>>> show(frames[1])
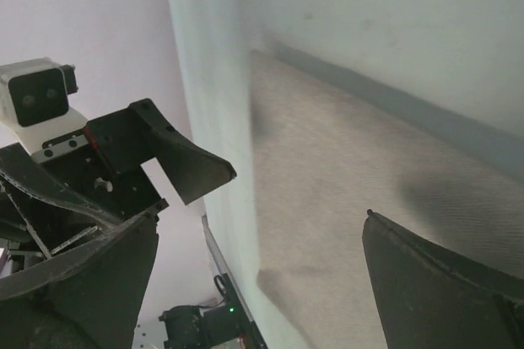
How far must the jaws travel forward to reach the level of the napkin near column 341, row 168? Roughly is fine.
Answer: 54 millimetres
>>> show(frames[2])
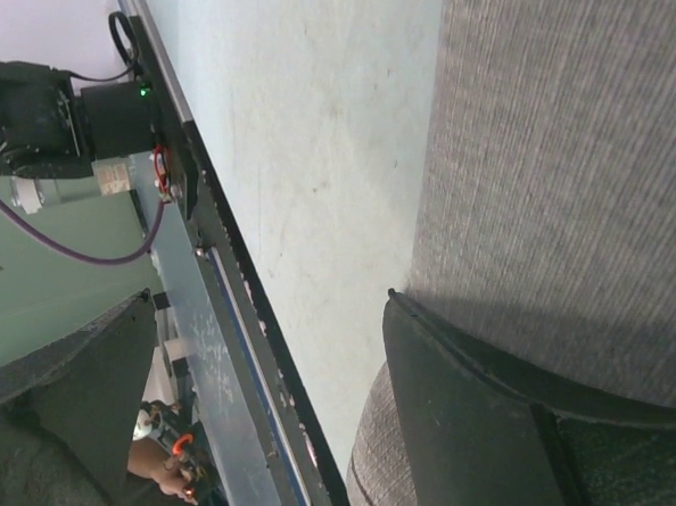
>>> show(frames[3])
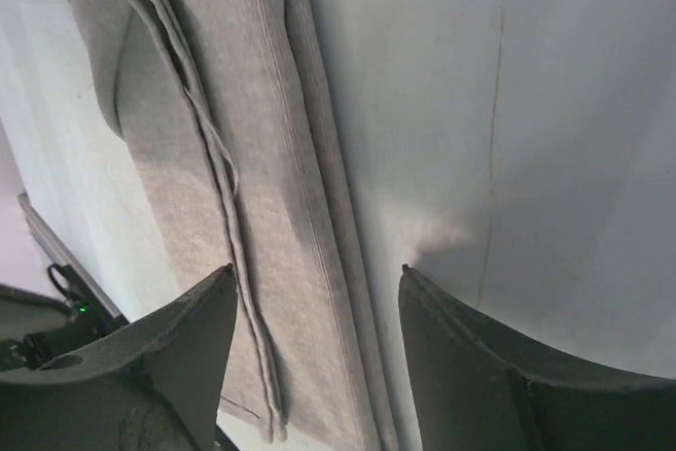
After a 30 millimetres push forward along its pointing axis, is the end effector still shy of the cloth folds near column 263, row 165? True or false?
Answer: True
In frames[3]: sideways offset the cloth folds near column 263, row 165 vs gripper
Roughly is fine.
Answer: 21 millimetres to the left
